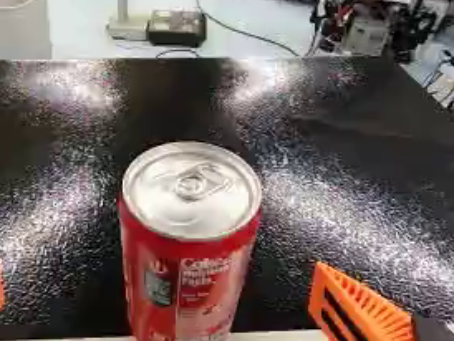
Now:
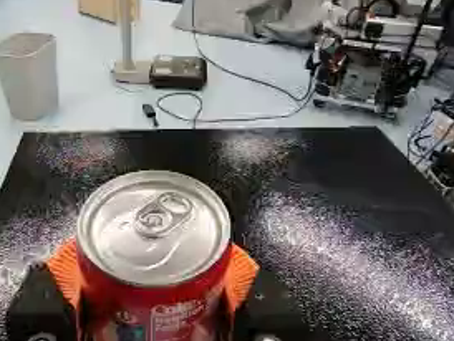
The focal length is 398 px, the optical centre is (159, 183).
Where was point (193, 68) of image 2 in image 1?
[191, 24]
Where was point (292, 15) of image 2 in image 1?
out of view
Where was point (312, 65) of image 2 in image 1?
[316, 18]
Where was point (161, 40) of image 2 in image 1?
out of view
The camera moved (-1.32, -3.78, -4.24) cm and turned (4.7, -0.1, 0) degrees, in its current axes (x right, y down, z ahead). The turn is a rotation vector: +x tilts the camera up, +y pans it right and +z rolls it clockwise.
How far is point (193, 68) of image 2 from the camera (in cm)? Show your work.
In image 1: (191, 24)
Lens distortion: small
With the camera's turn undone = (191, 24) rotated by (-4.7, 0.1, 0) degrees = (191, 61)
Parallax in y = 61 − 68 = -7 px, too small to triangulate
Estimated depth ≈ 249.6 cm
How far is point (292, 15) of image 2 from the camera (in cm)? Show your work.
In image 1: out of view, so can't triangulate
Estimated depth ≈ 301.1 cm
